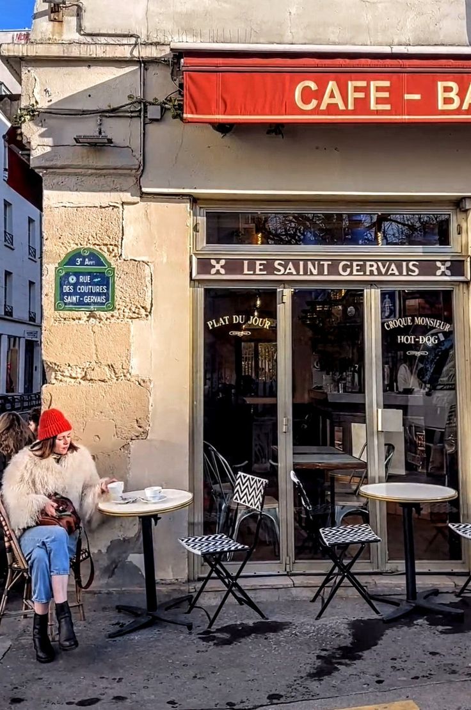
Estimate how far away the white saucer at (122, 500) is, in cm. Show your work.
Edges: (111, 500), (137, 500)
Real size ≈ 18.3 cm
Size in pixels = 137 - 111 = 26 px
Focal length ≈ 610 px
Depth = focal length · real size / size in pixels = 610 · 18.3 / 26 = 429.3 cm
